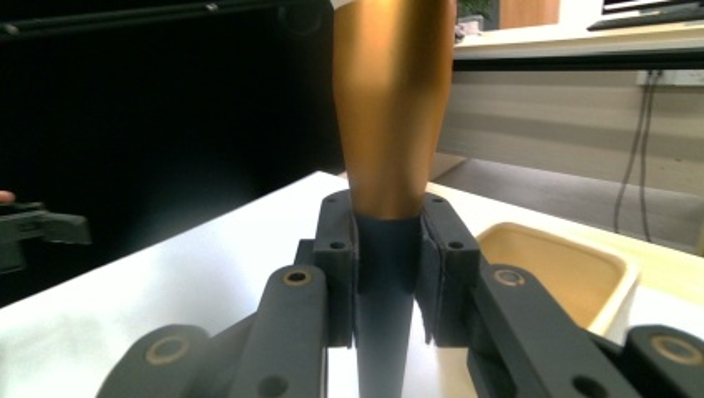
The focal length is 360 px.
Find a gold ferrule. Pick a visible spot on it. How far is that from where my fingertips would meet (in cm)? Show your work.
Where the fingertips would meet: pixel (379, 218), depth ≈ 11.2 cm
Gold ferrule: pixel (394, 33), depth ≈ 6.0 cm
Ahead = object depth − fingertip depth = 6.0 − 11.2 = -5.2 cm
Right of the fingertips ≈ -0.2 cm
Down from the fingertips ≈ -3.4 cm
Total distance = √(ahead² + right² + down²) = √((-5.2)² + (-0.2)² + (-3.4)²) = 6.2 cm
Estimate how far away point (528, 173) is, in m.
1.48
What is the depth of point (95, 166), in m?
1.03
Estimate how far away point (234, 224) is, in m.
0.51
